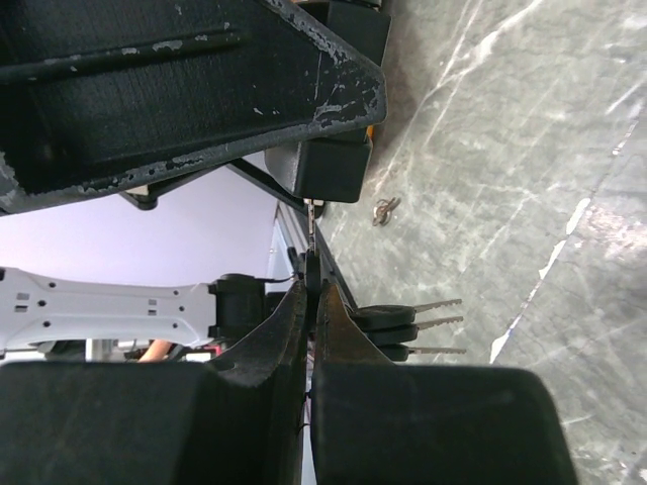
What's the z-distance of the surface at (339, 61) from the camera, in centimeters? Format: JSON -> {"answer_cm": 8.9}
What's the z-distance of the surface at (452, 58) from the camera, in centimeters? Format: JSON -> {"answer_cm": 27.7}
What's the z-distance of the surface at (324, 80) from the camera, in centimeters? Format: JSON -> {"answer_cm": 9.0}
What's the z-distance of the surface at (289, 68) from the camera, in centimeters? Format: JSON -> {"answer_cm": 8.8}
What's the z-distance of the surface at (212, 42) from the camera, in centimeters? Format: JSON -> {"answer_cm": 8.1}
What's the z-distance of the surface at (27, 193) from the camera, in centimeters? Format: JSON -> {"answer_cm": 7.3}
